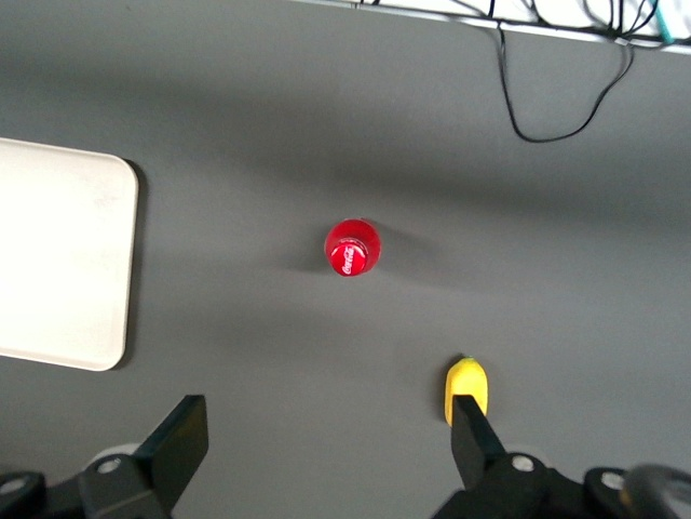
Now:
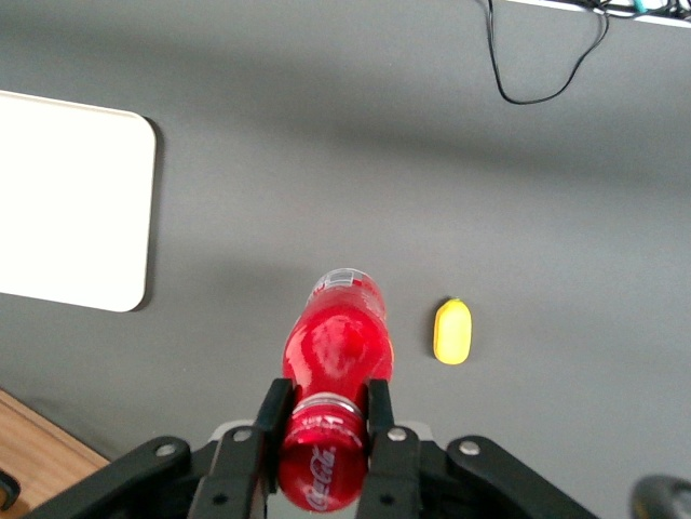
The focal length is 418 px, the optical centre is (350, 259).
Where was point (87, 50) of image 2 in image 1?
[66, 89]
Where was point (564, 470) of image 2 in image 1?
out of view
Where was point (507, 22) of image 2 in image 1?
[521, 54]
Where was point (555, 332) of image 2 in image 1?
[582, 393]
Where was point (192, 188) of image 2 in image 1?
[177, 236]
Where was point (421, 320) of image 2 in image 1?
[431, 380]
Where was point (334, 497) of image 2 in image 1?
moved
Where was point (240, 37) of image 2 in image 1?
[229, 73]
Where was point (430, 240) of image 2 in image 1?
[439, 292]
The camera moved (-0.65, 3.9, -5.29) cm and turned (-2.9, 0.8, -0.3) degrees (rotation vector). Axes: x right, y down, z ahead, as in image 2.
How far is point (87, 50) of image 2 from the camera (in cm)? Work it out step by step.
In image 1: (66, 89)
Lens distortion: small
Without the rotation = (66, 89) rotated by (2.9, -0.8, 0.3) degrees = (52, 60)
Disparity in x = 52 - 87 = -35 px
Pixels from centre = 52 - 350 = -298 px
Depth = (focal length * move right - pixels from centre * move ahead) / disparity = (418 * (-0.65) - (-298) * (-5.29)) / (-35) = (-271.7 - 1576.42) / (-35) = -1848.12 / (-35) = 52.8 cm
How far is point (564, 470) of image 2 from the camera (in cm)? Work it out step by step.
In image 1: out of view, so can't triangulate
Depth by eye ~ 60.7 cm
